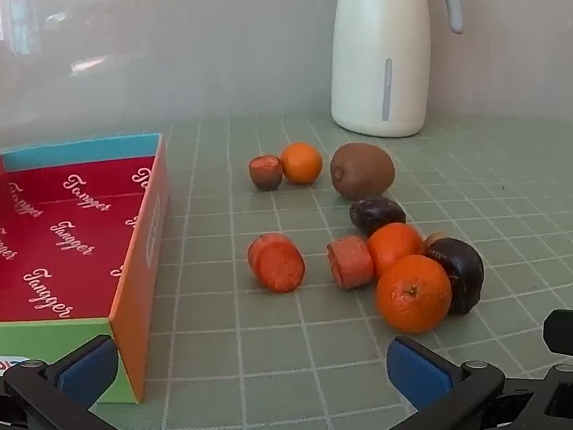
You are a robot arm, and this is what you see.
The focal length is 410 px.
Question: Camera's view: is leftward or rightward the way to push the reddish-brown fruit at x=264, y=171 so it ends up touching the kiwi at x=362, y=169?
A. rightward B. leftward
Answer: A.

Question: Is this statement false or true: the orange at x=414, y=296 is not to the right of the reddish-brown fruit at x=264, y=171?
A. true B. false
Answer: B.

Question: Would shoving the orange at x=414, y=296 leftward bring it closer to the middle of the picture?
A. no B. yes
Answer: B.

